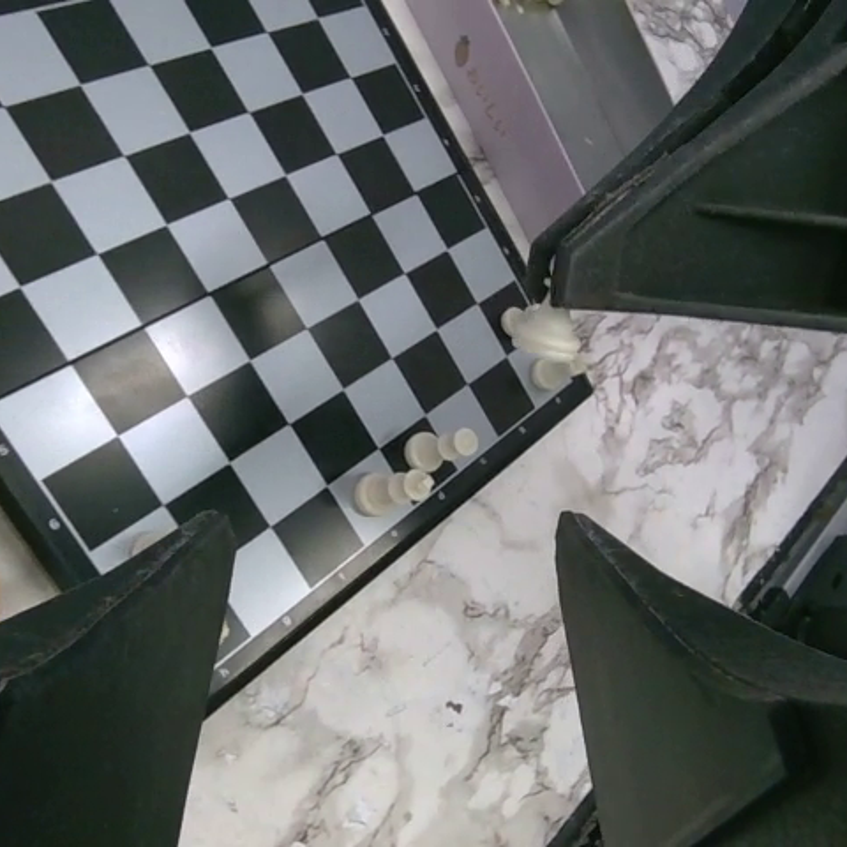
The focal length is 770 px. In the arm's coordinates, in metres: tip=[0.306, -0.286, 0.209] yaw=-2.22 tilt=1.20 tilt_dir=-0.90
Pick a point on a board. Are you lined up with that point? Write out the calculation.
Board: pixel (133, 194)
Where the gripper would land, going straight down: (159, 577)
Offset right in the image ≈ -0.024 m
Offset up in the image ≈ 0.151 m
Image right, in the arm's axes = (cos(yaw), sin(yaw)) = (cos(-2.22), sin(-2.22)) = (-0.605, -0.797)
Image up, in the arm's axes = (-sin(yaw), cos(yaw)) = (0.797, -0.605)
Move = offset right × image right + offset up × image up = -0.024 × (-0.605, -0.797) + 0.151 × (0.797, -0.605) = (0.135, -0.072) m
Target = tip + move = (0.306, -0.286) + (0.135, -0.072) = (0.441, -0.358) m
Distance to move = √(0.135² + (-0.072)²) = 0.153 m
Lined up (within 0.02 m)? 0.153 ≥ 0.02, so no
